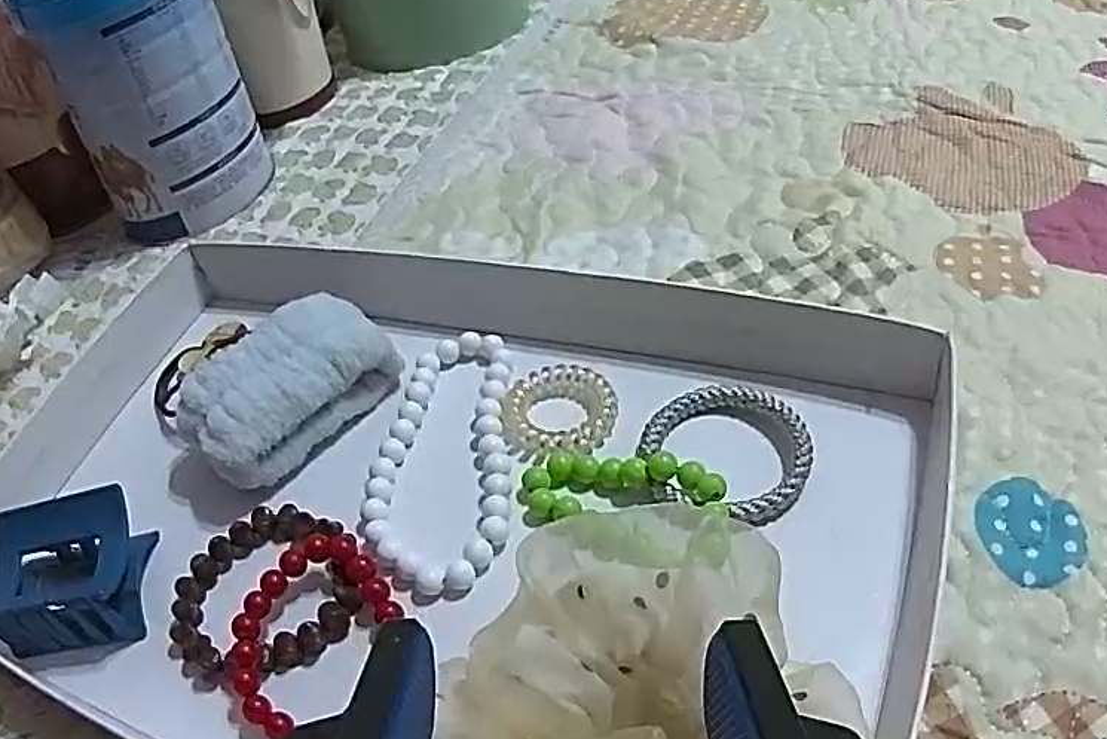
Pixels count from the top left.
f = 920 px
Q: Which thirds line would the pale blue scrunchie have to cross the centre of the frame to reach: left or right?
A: right
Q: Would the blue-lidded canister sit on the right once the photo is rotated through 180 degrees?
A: yes
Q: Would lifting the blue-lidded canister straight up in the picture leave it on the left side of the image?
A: yes
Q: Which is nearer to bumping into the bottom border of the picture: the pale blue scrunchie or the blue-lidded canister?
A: the pale blue scrunchie
